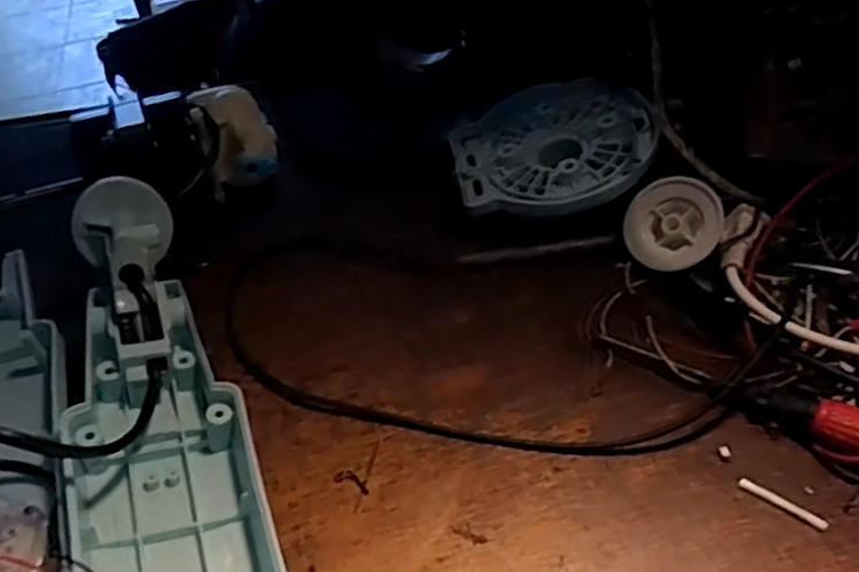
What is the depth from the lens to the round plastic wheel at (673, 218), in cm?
42.4
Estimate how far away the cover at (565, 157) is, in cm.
47.6
